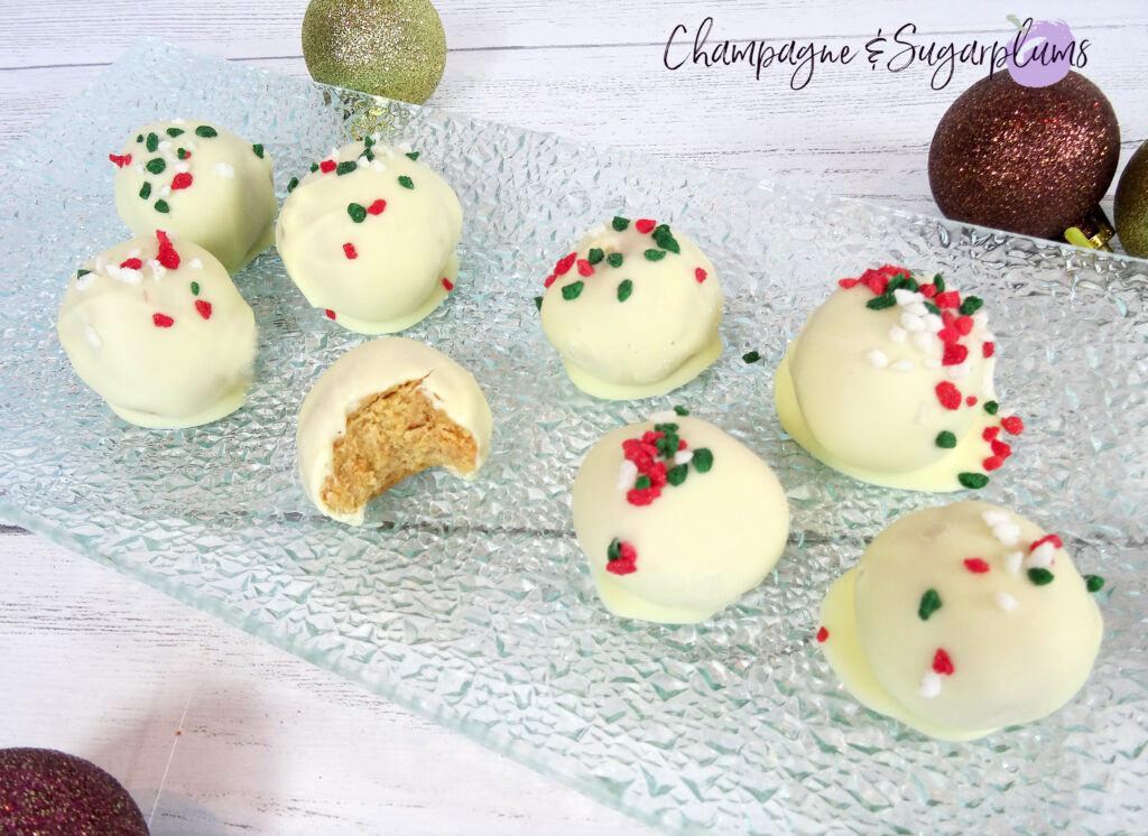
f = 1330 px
1. Quick one: the brown glitter ornament at 1025,155 nearer the lens than the white chocolate covered truffle ball at 962,622?
No
2. How far off is pixel 1053,650 from whoever took this picture?
19.5 cm
3. How much distance separates the camera from pixel 914,656?
20.0 cm
4. How far from the camera would you say pixel 1110,510 is?
22.7 cm
